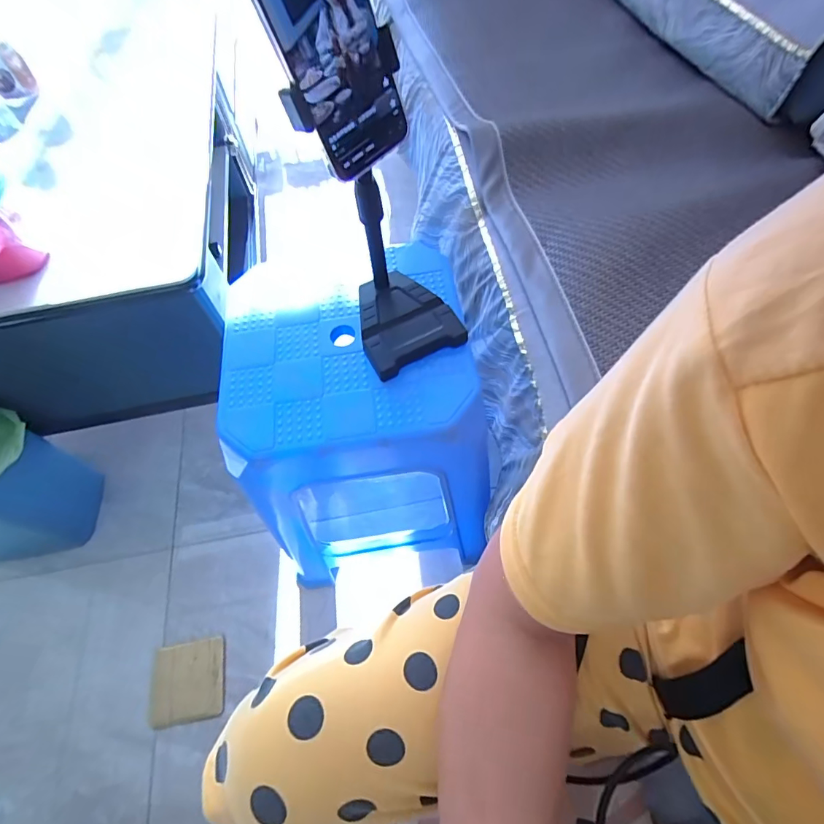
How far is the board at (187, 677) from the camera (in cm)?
75.0
